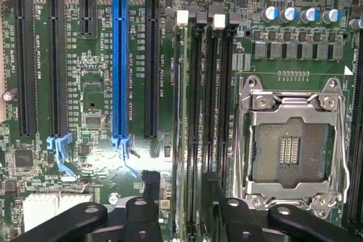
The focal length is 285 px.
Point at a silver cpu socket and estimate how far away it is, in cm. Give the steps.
Pixel: (291, 140)
Edges: (234, 145), (344, 148)
Size in the image = √((344 - 234)² + (148 - 145)²) = 110 px
Actual size ≈ 7.7 cm
Depth = focal length · actual size / size in the image = 285 · 7.7 / 110 = 19.9 cm
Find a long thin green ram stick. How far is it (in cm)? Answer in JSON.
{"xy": [179, 133], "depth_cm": 19.5}
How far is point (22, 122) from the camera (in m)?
0.183
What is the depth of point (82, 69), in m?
0.189
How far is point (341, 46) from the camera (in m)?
0.186
